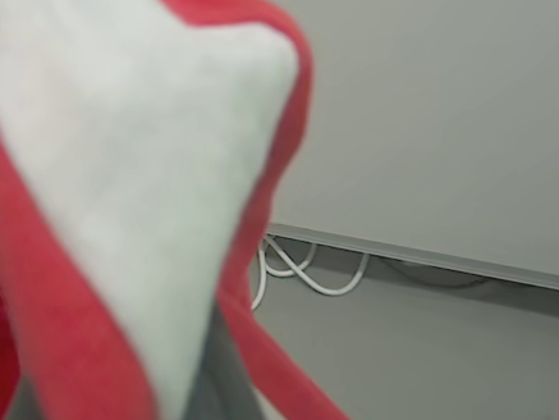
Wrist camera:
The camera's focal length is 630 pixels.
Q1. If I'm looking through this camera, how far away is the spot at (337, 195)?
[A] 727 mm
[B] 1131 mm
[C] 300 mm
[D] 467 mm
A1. [A] 727 mm

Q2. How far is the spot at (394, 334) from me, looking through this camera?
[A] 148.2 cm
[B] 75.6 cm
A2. [B] 75.6 cm

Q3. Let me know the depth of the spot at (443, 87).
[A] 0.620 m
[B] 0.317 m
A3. [A] 0.620 m

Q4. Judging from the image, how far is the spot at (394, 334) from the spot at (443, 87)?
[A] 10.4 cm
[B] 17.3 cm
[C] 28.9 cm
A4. [C] 28.9 cm

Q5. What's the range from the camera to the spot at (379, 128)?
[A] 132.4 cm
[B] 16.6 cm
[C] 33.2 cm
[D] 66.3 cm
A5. [D] 66.3 cm

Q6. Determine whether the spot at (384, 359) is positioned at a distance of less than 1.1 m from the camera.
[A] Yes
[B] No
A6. [A] Yes

